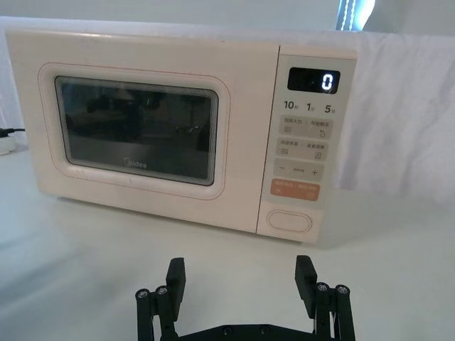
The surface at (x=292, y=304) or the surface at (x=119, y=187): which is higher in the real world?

The surface at (x=119, y=187)

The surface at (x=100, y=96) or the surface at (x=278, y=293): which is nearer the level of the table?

The surface at (x=278, y=293)

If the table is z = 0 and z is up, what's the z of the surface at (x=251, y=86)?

20.5 cm

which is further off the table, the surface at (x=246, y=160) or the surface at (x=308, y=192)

The surface at (x=246, y=160)

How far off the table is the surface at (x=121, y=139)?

11.7 cm

